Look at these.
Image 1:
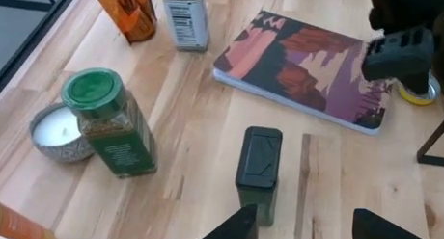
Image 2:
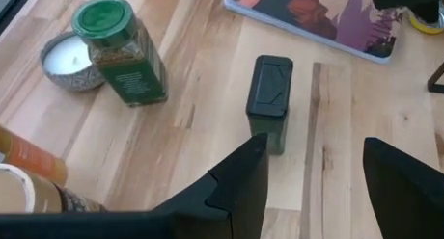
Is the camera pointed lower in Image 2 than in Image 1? Yes.
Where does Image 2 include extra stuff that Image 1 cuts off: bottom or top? Bottom.
